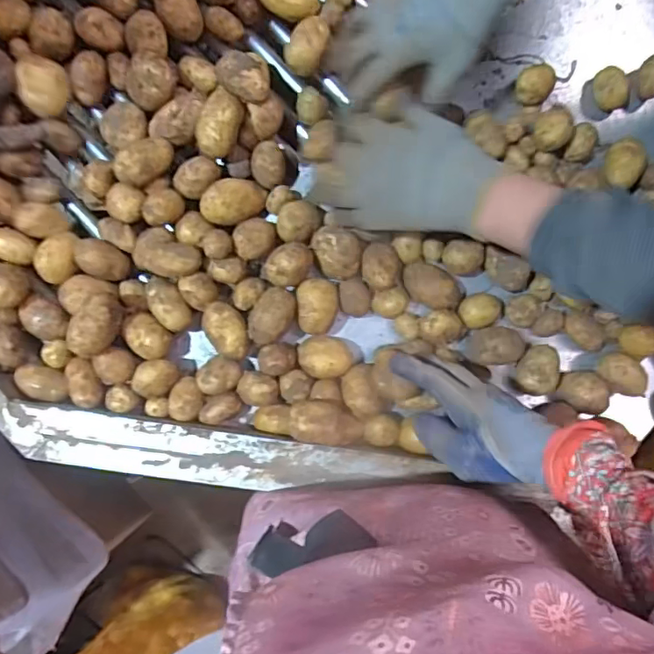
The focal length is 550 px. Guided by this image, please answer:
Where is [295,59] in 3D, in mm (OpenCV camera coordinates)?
(-30, -261, 553)

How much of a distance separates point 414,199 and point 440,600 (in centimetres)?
33.5

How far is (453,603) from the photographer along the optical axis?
8.70 inches

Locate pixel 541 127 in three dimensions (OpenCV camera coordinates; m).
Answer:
(0.216, -0.200, 0.553)

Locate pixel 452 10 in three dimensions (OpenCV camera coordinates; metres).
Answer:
(0.105, -0.263, 0.465)

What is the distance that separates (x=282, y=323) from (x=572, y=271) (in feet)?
0.85

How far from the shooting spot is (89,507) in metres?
0.84

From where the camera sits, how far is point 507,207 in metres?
0.43

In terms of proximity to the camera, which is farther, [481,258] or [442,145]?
[481,258]

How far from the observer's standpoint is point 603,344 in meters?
0.56

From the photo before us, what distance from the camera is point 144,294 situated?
553mm

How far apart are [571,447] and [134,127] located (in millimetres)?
488

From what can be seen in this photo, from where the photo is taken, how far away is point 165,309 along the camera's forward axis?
1.748 ft

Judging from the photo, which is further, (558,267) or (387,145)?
(387,145)

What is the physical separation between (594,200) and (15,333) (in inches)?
20.68

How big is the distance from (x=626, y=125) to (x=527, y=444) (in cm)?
39.5

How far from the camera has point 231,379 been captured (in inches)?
21.24

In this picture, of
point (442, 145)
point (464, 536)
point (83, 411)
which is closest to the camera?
point (464, 536)

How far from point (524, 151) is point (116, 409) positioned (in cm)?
48.2

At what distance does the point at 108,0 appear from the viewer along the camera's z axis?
556 mm

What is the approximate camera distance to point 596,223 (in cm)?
36.8

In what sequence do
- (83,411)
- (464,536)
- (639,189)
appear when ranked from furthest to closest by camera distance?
(639,189) → (83,411) → (464,536)

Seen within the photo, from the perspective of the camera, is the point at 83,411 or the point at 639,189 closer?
the point at 83,411
